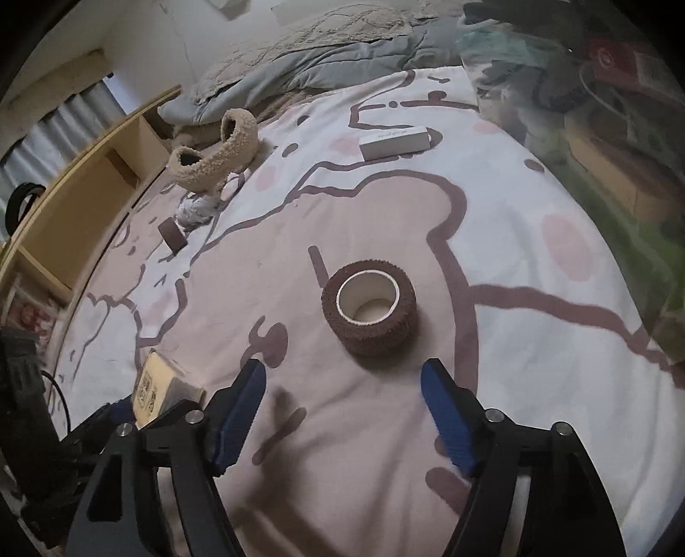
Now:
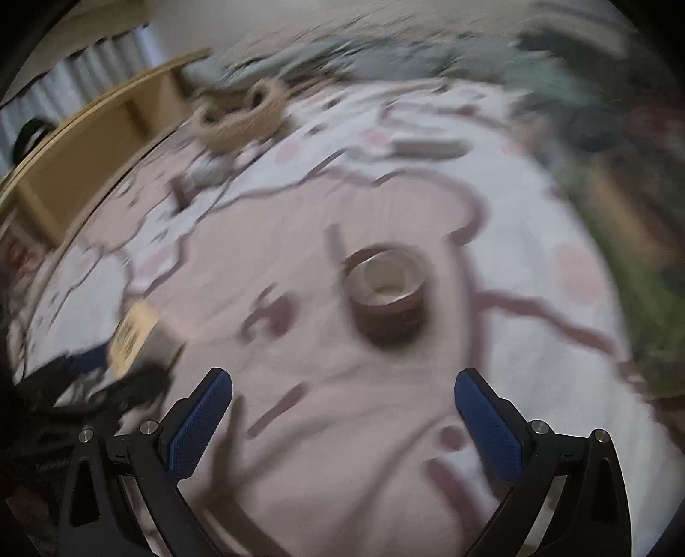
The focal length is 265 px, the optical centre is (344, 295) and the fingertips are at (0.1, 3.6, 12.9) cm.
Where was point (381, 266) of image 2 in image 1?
[361, 283]
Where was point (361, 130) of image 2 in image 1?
[333, 141]
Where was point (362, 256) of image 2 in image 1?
[344, 274]
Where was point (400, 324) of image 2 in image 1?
[388, 339]
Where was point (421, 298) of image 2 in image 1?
[405, 310]
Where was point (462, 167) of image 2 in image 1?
[435, 158]
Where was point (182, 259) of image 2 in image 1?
[183, 302]
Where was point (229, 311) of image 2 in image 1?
[229, 350]
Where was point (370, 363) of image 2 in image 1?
[363, 382]
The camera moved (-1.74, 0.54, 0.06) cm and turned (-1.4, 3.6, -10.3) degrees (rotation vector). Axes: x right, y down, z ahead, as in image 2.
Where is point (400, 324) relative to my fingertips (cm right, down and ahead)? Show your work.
In image 1: (388, 339)
Lens distortion: small
Without the rotation = (388, 339) rotated by (1.4, -3.6, 10.3) degrees = (363, 338)
Shift in x = 363 - 400 = -37 px
Pixels from centre = 363 - 344 = 19 px
Depth = (focal length * move right - pixels from centre * move ahead) / shift = (265 * (-1.74) - 19 * 0.06) / (-37) = (-461.1 - 1.14) / (-37) = -462.24 / (-37) = 12.5 cm
Right of the camera = (x - centre x) * depth / focal length = (400 - 344) * 12.5 / 265 = 2.6 cm
Down from the camera = (y - centre y) * depth / focal length = (324 - 295) * 12.5 / 265 = 1.4 cm
Offset = (right, down, depth) - fingertips = (2.6, 1.4, 12.5) - (0.1, 3.6, 12.9) = (2.5, -2.2, -0.4) cm
Between the fingers? no
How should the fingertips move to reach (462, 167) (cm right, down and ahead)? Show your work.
In image 1: (435, 158)
Lens distortion: too large to triangulate
Depth by eye: about 19.9 cm
Right of the camera: about 10.5 cm
Down from the camera: about -11.4 cm
Offset = (right, down, depth) - fingertips = (10.5, -11.4, 19.9) - (0.1, 3.6, 12.9) = (10.4, -15.0, 7.0) cm
Between the fingers? no
